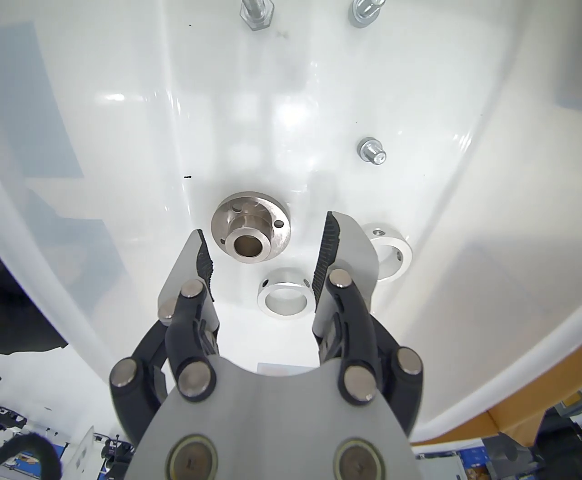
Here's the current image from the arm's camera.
* **the flanged hub_width:** 5.4 centimetres.
* **depth to the white tray:** 12.8 centimetres.
* **closest between the plain collar and the flanged hub:** The flanged hub.
